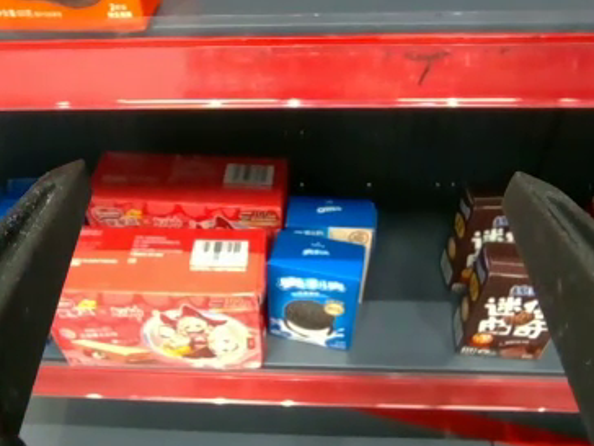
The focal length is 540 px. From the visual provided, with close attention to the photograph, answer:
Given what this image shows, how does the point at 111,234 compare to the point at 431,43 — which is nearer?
the point at 431,43

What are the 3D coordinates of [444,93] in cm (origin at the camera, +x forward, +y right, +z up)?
(32.4, 8.8, 7.7)

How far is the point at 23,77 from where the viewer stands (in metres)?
0.319

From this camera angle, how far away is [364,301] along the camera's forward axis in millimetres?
757

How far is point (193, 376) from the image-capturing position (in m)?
0.712

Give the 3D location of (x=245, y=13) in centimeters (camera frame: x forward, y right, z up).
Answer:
(32.5, -3.1, 12.9)

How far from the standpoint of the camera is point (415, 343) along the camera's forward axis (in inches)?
28.21

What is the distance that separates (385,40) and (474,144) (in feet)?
1.624

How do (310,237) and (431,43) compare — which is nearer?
(431,43)

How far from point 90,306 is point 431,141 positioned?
507 mm

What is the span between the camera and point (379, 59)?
31.2cm

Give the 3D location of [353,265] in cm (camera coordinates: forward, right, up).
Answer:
(65.0, 6.8, -5.0)

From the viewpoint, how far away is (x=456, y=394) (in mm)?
708

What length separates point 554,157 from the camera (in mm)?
778

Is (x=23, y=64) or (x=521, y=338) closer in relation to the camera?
(x=23, y=64)

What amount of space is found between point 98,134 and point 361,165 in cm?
38.5

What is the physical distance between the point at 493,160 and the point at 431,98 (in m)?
0.500

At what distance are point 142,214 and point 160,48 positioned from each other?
1.286 ft

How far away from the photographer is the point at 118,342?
69.4 centimetres

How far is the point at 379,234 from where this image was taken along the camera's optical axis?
0.823m

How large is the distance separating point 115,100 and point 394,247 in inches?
22.03
